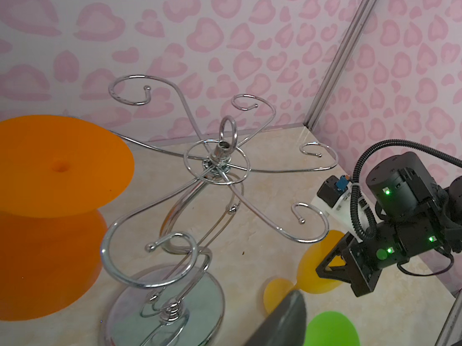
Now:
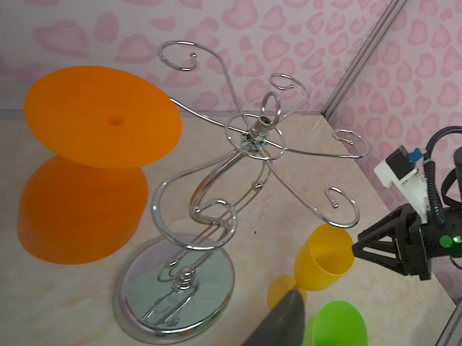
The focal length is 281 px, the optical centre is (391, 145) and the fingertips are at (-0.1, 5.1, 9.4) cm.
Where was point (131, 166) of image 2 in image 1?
[83, 210]
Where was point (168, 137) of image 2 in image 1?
[120, 176]
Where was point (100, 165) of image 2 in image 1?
[48, 215]
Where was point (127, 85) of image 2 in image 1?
[70, 130]
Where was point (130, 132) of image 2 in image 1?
[78, 177]
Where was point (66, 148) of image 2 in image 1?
[9, 203]
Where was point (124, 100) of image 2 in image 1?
[69, 145]
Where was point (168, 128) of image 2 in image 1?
[119, 167]
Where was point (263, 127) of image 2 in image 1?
[222, 152]
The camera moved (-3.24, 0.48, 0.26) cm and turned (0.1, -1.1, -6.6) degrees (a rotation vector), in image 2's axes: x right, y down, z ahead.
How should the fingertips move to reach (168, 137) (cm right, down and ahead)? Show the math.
Same point in image 1: (120, 176)
Lens distortion: small
Corrected for the turn = (120, 176) rotated by (-0.1, 1.1, 6.6) degrees = (128, 145)
Shift in x = 128 - 168 = -40 px
Pixels from centre = 128 - 391 = -263 px
Depth = (focal length × move right - pixels from centre × move ahead) / shift = (281 × (-3.24) - (-263) × 0.26) / (-40) = (-910.44 - (-68.38)) / (-40) = -842.06 / (-40) = 21.1 cm
Right of the camera = (x - centre x) × depth / focal length = (168 - 391) × 21.1 / 281 = -16.7 cm
Down from the camera = (y - centre y) × depth / focal length = (137 - 145) × 21.1 / 281 = -0.6 cm
From the fingertips = (right, down, depth) - fingertips = (-16.7, -0.6, 21.1) - (-0.1, 5.1, 9.4) = (-16.6, -5.7, 11.7) cm
Is that point where the fingertips would close? no
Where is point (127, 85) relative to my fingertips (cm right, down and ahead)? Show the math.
Same point in image 1: (70, 130)
Lens distortion: small
Corrected for the turn = (70, 130) rotated by (-0.1, 1.1, 6.6) degrees = (86, 95)
Shift in x = 86 - 127 = -41 px
Pixels from centre = 86 - 391 = -305 px
Depth = (focal length × move right - pixels from centre × move ahead) / shift = (281 × (-3.24) - (-305) × 0.26) / (-41) = (-910.44 - (-79.3)) / (-41) = -831.14 / (-41) = 20.3 cm
Right of the camera ≈ -19.0 cm
Down from the camera ≈ -4.1 cm
From the fingertips = (right, down, depth) - fingertips = (-19.0, -4.1, 20.3) - (-0.1, 5.1, 9.4) = (-18.9, -9.2, 10.9) cm
Is that point where the fingertips would close? no
